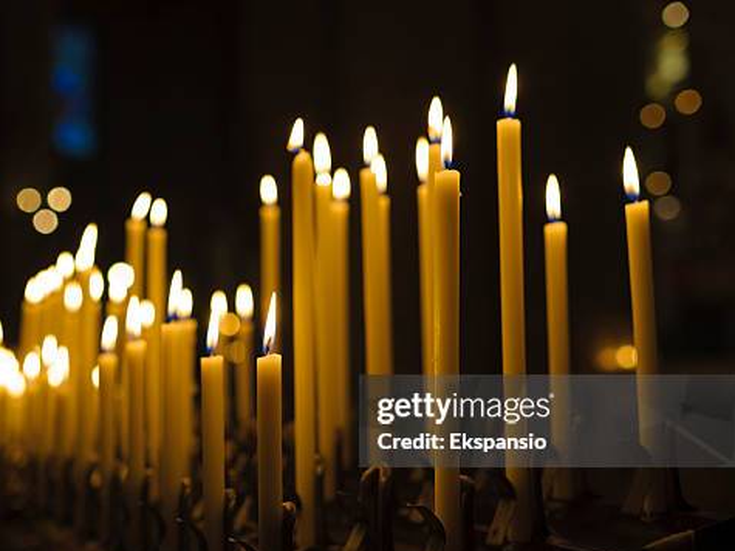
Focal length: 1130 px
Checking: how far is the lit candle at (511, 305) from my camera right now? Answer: Roughly 57.9 centimeters
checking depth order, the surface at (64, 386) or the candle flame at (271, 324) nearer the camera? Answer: The candle flame at (271, 324)
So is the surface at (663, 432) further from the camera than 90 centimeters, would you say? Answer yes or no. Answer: No
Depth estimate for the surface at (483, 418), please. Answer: Roughly 61.2 centimeters
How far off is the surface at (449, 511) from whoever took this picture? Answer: Roughly 54.5 centimeters
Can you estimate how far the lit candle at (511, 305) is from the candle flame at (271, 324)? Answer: Roughly 12.5 centimeters
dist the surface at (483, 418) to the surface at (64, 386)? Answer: Roughly 35.8 centimeters
